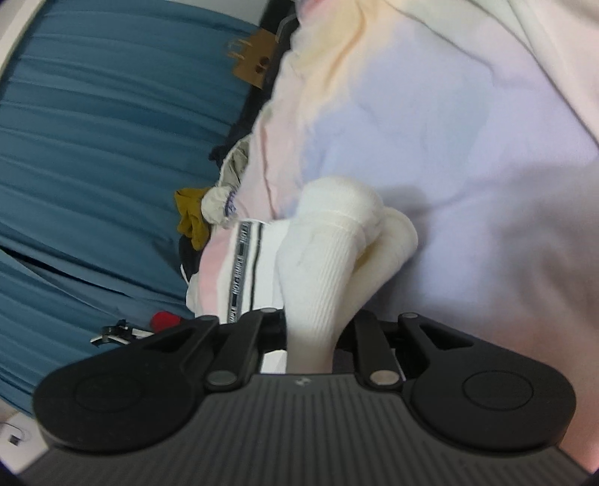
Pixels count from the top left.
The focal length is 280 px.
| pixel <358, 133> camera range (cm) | 21 |
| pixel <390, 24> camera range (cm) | 19 |
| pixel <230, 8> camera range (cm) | 111 |
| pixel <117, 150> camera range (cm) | 118 |
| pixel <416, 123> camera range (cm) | 16 |
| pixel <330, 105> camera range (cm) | 26 |
